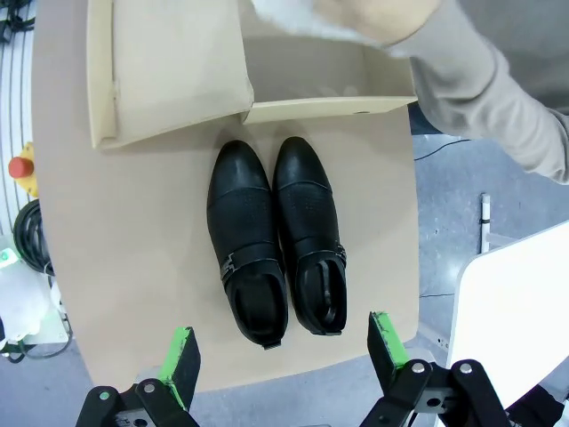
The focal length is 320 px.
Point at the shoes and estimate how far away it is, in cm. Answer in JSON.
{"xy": [276, 240], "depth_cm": 40.1}
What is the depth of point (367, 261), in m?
0.508
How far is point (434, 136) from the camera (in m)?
1.504
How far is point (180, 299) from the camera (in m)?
0.454
